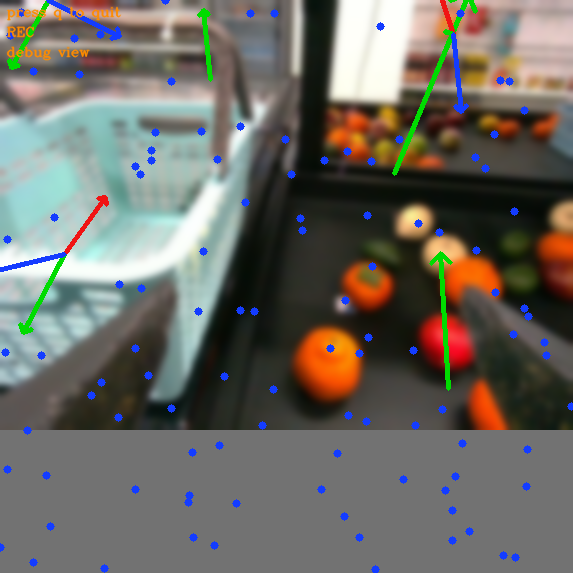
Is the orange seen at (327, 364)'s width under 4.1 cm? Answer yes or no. No.
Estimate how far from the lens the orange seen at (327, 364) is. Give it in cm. About 45.5 cm.
